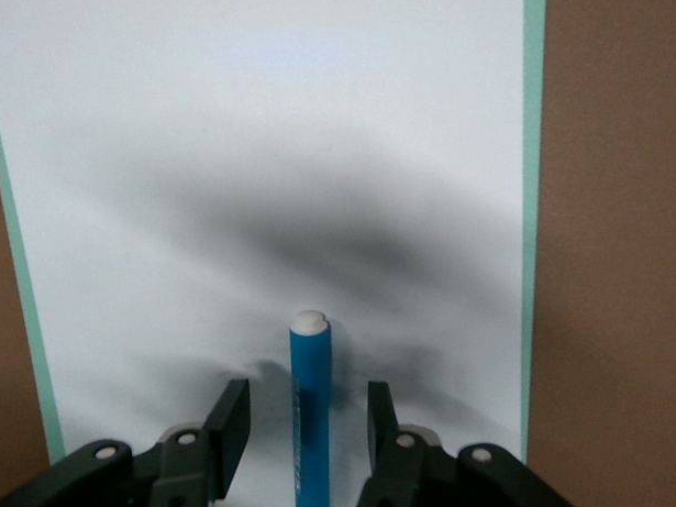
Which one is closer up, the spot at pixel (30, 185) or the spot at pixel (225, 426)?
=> Pretty sure it's the spot at pixel (225, 426).
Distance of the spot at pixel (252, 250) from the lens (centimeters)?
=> 17.6 cm from the camera.
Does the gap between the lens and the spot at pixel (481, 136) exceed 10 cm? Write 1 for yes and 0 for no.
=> 1
